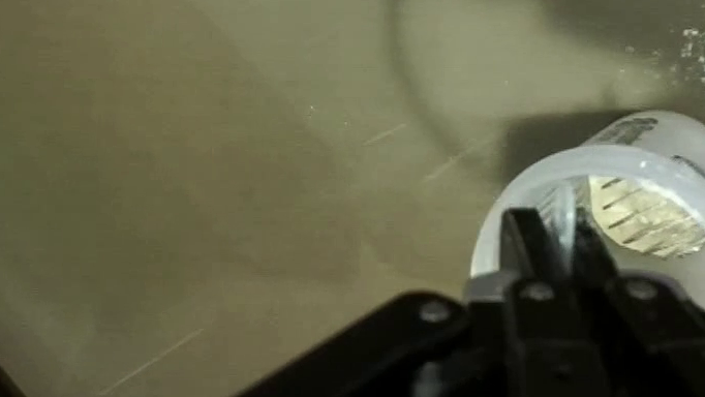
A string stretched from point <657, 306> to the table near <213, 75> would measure 38 centimeters.
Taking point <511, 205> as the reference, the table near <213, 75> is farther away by 22 centimeters.
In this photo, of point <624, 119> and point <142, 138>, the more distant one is point <142, 138>.
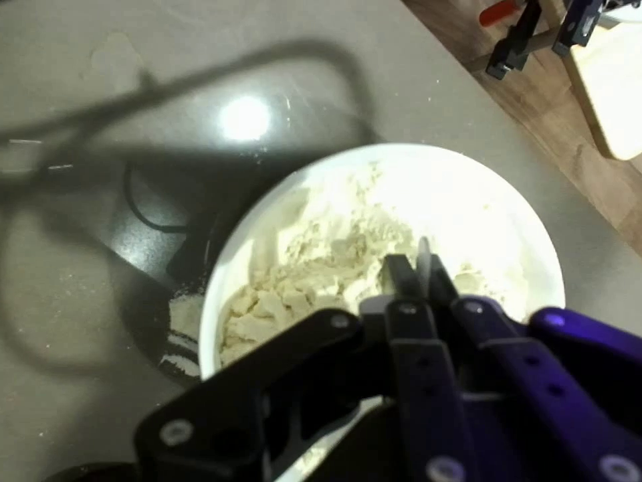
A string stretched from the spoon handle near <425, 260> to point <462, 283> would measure 6 centimeters.
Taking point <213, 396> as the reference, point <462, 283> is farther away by 12 centimeters.
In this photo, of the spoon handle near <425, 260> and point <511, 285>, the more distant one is point <511, 285>.
